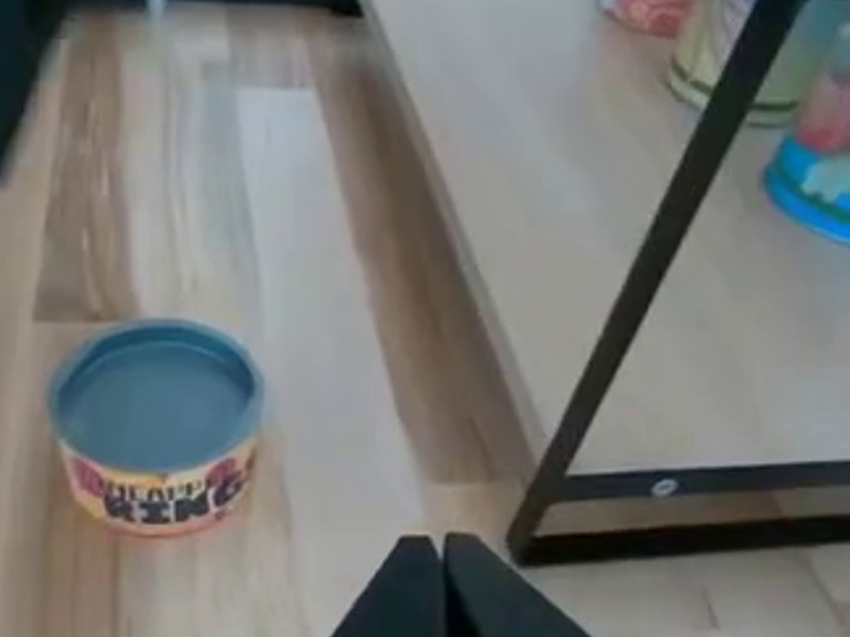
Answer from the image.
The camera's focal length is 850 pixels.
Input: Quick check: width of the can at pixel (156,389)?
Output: 2.3 in
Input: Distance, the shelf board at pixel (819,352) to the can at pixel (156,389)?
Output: 8.9 in
